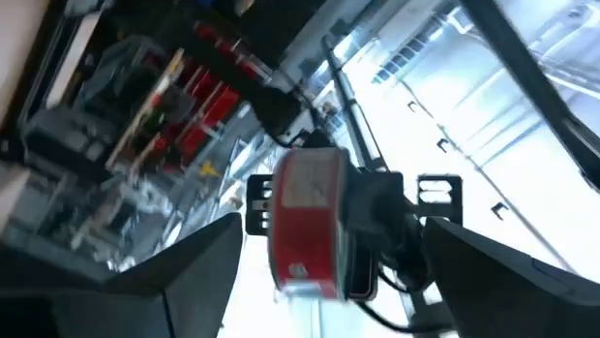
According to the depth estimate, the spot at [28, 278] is 3.7 ft from the camera.
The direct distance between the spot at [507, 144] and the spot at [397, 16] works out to 8.0 ft.
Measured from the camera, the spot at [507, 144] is 9.8 ft away.
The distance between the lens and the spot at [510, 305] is 0.2 ft.
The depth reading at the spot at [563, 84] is 9.2 ft.
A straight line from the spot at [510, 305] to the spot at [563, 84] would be 12.2 ft long.
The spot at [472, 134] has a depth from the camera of 10.9 ft.
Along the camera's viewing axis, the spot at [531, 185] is 8.7 ft out.
